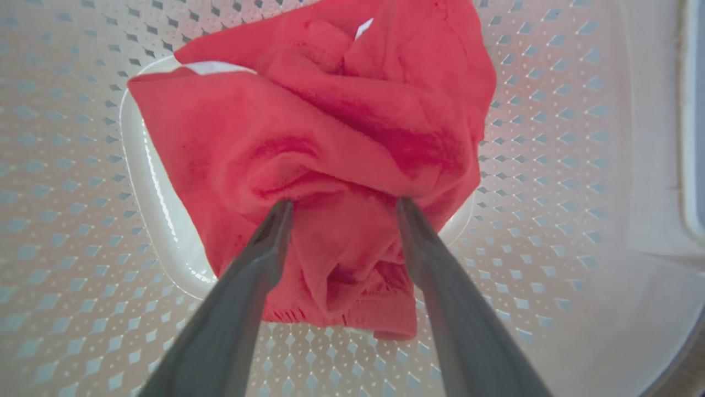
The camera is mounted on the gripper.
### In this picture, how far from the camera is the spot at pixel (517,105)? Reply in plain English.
Close to 6.9 in.

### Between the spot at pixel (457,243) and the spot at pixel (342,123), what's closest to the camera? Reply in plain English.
The spot at pixel (342,123) is nearer the lens.

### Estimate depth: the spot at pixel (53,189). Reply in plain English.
Roughly 5.1 in from the viewpoint.

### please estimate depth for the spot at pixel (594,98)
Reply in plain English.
Its depth is about 5.2 in.

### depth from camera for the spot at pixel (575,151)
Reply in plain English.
Maybe 5.8 in.

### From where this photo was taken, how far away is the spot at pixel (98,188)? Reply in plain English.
Roughly 6.2 in from the viewpoint.

